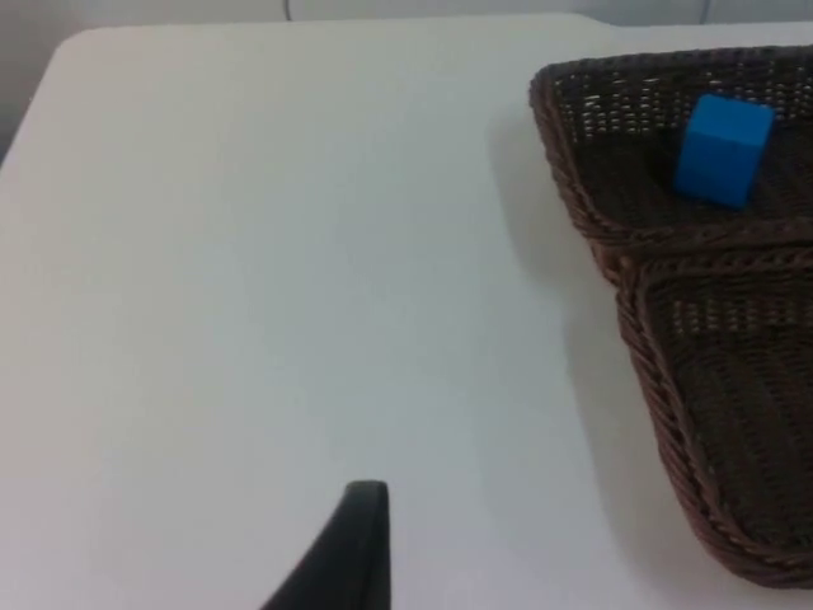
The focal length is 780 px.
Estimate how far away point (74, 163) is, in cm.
61.5
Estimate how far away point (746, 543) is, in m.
0.35
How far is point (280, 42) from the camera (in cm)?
72.3
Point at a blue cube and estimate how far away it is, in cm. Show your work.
Position in the image: (729, 130)
Opposite edges: (708, 199), (736, 100)
Size in the image = √((736 − 708)² + (199 − 100)²) = 103 px
True size ≈ 6.8 cm
Distance from the camera = focal length × true size / size in the image = 780 × 6.8 / 103 = 51.5 cm
